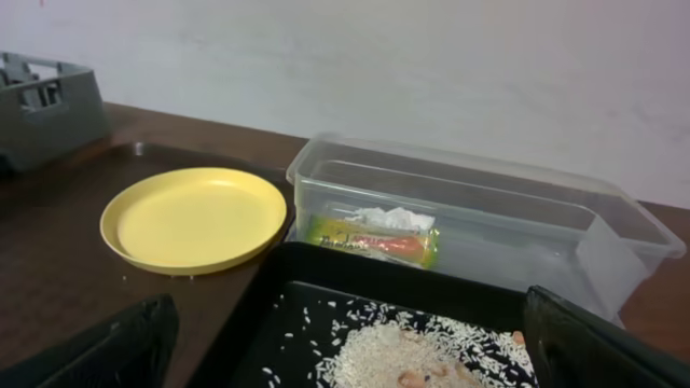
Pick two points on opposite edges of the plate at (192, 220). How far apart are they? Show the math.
True span ≈ 18.0 cm
Edges: (100, 221), (283, 221)
Span in pixels = 283 - 100 = 183 px
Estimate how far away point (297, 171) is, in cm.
30.9
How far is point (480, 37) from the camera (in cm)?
50.3
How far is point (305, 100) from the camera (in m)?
0.604
